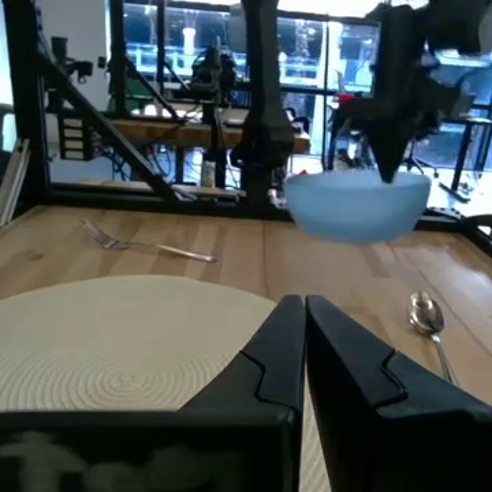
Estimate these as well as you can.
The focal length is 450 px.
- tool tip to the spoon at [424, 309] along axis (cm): 31.9
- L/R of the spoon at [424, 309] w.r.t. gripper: right
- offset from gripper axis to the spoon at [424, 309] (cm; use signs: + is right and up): 15.1, -17.3
